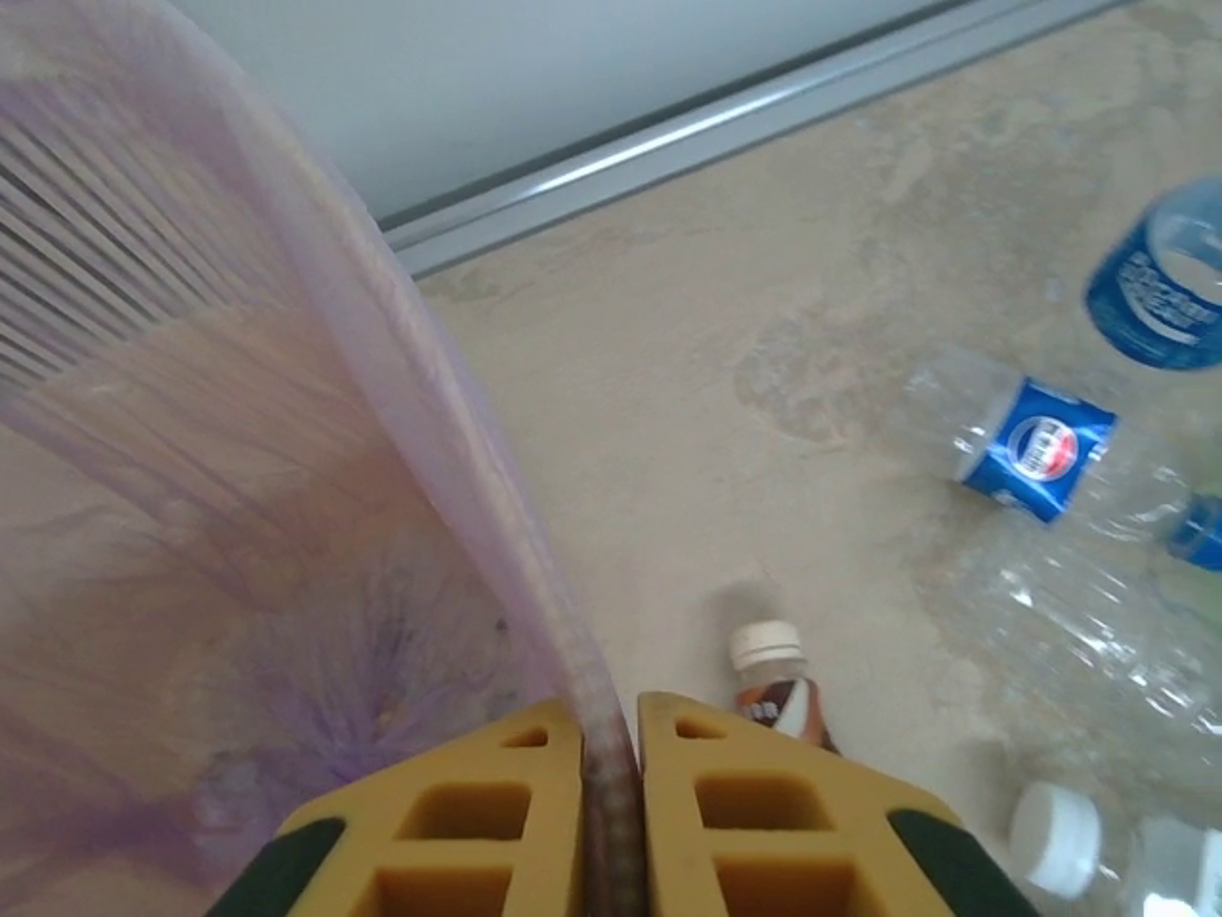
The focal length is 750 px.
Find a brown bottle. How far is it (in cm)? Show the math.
Position in the image: (778, 696)
Edge pixels: (737, 706), (811, 682)
Span in pixels = √((811 - 737)² + (706 - 682)²) = 78 px
Real span ≈ 3.4 cm
Depth = focal length × real span / span in pixels = 750 × 3.4 / 78 = 32.7 cm
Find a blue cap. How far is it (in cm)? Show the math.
Position in the image: (1198, 539)
Edge pixels: (1194, 495), (1194, 564)
Span in pixels = 564 - 495 = 69 px
Real span ≈ 3.0 cm
Depth = focal length × real span / span in pixels = 750 × 3.0 / 69 = 32.6 cm
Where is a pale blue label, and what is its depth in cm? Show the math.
Position in the image: (1033, 463)
Edge pixels: (1010, 502), (1074, 398)
Span in pixels = √((1074 - 1010)² + (502 - 398)²) = 122 px
Real span ≈ 5.3 cm
Depth = focal length × real span / span in pixels = 750 × 5.3 / 122 = 32.6 cm
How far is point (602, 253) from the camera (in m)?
0.449
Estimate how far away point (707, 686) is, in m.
0.362
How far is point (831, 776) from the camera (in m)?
0.069
